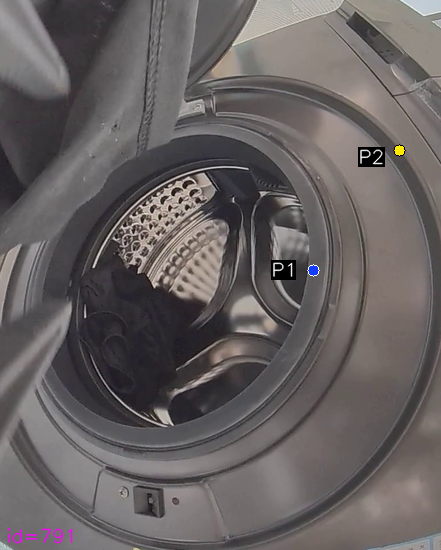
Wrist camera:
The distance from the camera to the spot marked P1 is 196 millimetres.
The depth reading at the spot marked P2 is 187 millimetres.
